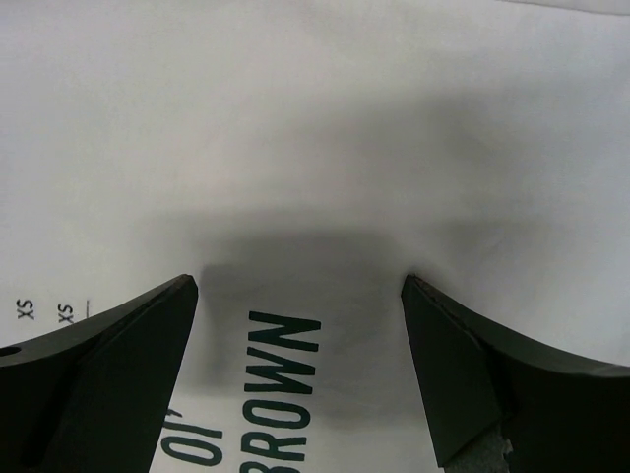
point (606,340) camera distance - 147 mm
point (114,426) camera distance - 90 mm
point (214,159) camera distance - 146 mm
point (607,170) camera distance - 131 mm
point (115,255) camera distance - 160 mm
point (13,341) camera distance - 176 mm
